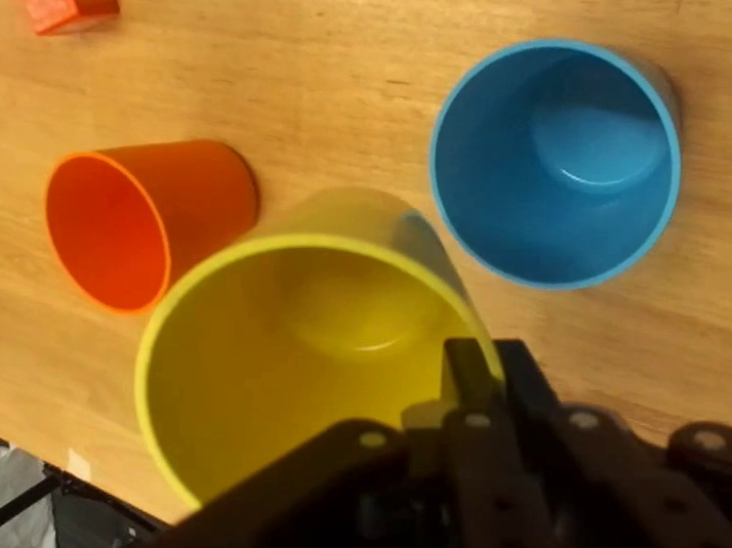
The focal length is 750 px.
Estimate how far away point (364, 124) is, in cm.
34.8
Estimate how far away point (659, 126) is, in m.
0.28
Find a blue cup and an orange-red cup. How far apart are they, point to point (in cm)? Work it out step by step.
Blue cup: at (555, 145), depth ~ 30.6 cm
Orange-red cup: at (176, 212), depth ~ 33.8 cm
Difference across the image ~ 16.3 cm
Depth difference = 33.8 - 30.6 = 3.2 cm
Distance = sqrt(difference across the image**2 + depth difference**2) = sqrt(16.3**2 + 3.2**2) = 16.6 cm
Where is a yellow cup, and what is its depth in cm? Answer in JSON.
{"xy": [299, 327], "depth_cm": 23.5}
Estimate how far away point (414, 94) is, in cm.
33.1
